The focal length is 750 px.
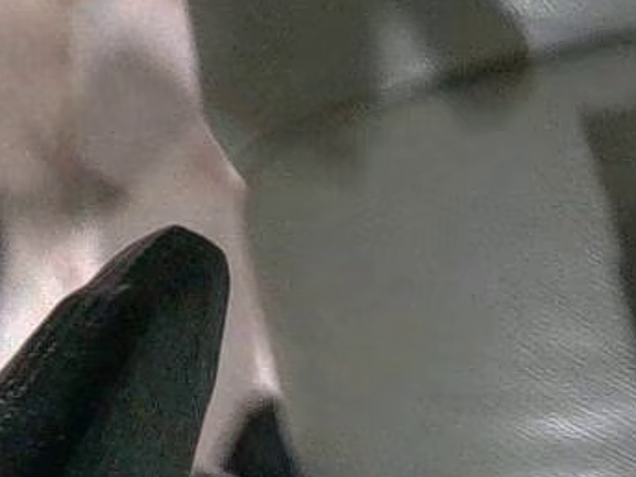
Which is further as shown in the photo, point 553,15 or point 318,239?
point 318,239

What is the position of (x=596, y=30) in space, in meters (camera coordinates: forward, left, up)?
(0.210, -0.081, 0.061)

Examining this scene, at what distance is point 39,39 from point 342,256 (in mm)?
534

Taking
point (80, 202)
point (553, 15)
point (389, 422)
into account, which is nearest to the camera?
point (553, 15)

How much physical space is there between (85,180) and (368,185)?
0.494 metres

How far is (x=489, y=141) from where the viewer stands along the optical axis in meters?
0.220

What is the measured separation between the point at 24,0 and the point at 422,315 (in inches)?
23.21

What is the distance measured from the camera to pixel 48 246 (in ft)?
2.244

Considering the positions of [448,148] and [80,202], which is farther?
[80,202]

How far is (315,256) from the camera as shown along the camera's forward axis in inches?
10.52

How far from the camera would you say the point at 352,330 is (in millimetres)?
260

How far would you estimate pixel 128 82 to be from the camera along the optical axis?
68.3cm

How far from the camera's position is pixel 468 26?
0.215 m

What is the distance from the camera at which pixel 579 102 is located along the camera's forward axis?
0.215 metres

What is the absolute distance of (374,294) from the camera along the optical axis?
9.85 inches

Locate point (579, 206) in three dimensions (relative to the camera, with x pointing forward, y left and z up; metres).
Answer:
(0.215, -0.077, 0.009)

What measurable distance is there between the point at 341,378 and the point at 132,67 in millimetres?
494

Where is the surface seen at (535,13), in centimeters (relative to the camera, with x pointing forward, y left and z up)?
(21.0, -6.3, 6.5)

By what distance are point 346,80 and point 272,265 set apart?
7.9cm

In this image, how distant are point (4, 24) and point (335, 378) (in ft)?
1.845

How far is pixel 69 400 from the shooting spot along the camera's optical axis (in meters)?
0.067

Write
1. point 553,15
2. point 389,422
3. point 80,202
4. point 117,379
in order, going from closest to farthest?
point 117,379 < point 553,15 < point 389,422 < point 80,202

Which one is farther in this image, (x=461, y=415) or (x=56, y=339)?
(x=461, y=415)
